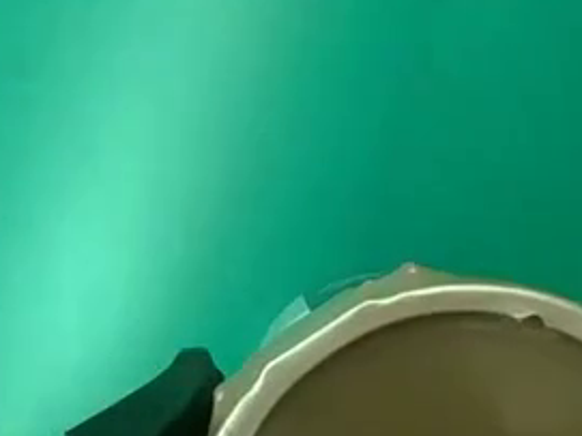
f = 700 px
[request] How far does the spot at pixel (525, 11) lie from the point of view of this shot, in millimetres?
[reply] 213mm
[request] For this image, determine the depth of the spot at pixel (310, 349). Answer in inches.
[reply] 2.9in
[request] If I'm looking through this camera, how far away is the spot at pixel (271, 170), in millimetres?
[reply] 196mm
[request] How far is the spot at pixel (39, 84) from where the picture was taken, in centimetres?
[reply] 19.3cm
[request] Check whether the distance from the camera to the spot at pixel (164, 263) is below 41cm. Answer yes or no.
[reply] yes
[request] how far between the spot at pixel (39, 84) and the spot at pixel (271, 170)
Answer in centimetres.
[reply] 6.5cm
